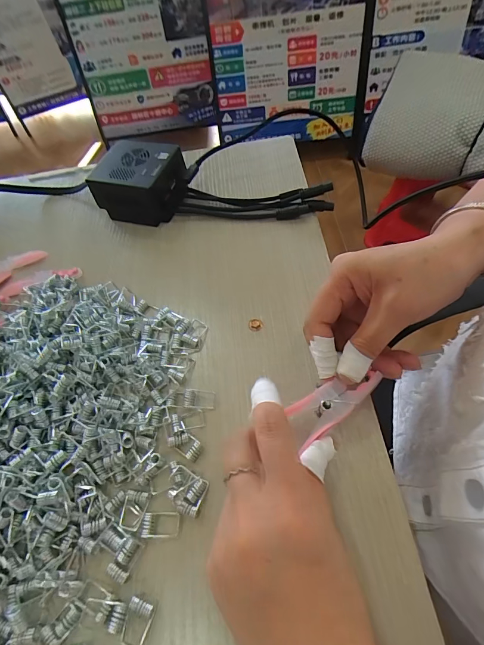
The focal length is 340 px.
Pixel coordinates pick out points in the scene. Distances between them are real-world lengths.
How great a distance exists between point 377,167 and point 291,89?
0.664 meters

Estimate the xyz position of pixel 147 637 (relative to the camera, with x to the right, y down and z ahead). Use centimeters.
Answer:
(-5.2, 17.4, 19.0)

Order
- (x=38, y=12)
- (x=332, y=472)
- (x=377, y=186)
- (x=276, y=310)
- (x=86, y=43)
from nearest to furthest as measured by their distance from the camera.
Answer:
(x=332, y=472), (x=276, y=310), (x=377, y=186), (x=86, y=43), (x=38, y=12)

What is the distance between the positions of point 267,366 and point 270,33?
1.490 metres

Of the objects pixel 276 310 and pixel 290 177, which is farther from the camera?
pixel 290 177

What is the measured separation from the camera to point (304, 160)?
4.925ft

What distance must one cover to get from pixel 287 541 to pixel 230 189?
35.4 centimetres

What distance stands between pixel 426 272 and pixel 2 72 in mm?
2540

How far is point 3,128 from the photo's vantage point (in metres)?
2.012

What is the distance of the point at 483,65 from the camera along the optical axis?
90.3 centimetres

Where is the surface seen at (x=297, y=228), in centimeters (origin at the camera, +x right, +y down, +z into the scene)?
(5.5, -9.4, 34.6)

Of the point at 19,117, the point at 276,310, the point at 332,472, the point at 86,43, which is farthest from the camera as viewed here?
the point at 19,117

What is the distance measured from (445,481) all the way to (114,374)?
0.241 m

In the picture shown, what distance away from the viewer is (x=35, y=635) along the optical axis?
0.628 feet

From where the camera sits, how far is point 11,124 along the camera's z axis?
2.007 m

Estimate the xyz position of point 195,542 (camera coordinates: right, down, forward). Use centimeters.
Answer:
(-2.8, 13.5, 21.2)

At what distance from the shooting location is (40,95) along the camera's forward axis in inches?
76.10

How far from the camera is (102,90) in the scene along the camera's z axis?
1.617 meters

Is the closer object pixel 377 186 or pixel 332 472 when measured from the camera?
pixel 332 472

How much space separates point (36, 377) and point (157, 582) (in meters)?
0.164

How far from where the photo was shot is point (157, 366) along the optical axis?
272mm

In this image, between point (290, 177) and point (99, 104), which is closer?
point (290, 177)

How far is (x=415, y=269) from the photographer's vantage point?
209mm
